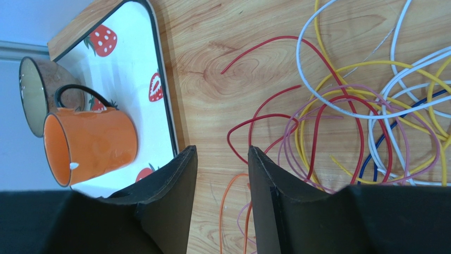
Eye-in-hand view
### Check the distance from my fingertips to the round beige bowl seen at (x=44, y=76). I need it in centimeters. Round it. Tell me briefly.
My estimate: 33cm.

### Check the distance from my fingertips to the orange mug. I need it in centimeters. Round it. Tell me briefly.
My estimate: 19cm.

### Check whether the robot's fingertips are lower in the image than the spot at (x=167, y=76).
Yes.

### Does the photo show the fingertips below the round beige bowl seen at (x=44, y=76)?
Yes.

